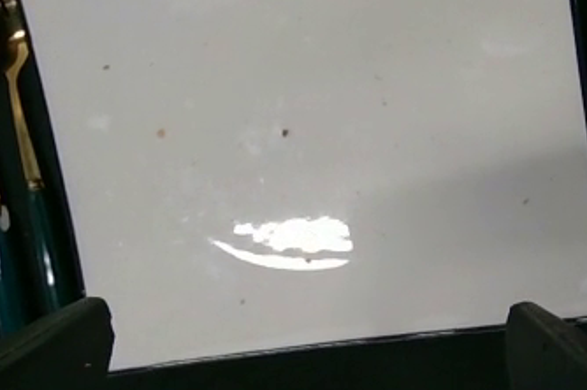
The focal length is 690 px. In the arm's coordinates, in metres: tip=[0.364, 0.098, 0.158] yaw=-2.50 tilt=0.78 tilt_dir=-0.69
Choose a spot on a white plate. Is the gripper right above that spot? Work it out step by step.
White plate: pixel (299, 14)
Going straight down, the gripper lands at: (394, 239)
Gap right in the picture ≈ -0.038 m
Gap up in the picture ≈ 0.087 m
Picture right, in the arm's axes = (cos(yaw), sin(yaw)) = (cos(-2.50), sin(-2.50)) = (-0.801, -0.598)
Picture up, in the arm's axes = (-sin(yaw), cos(yaw)) = (0.598, -0.801)
Move = gap right × picture right + gap up × picture up = -0.038 × (-0.801, -0.598) + 0.087 × (0.598, -0.801) = (0.082, -0.047) m
Target = tip + move = (0.364, 0.098) + (0.082, -0.047) = (0.446, 0.051) m
Distance to move = √(0.082² + (-0.047)²) = 0.095 m
Lined up (within 0.02 m)? 0.095 ≥ 0.02, so no
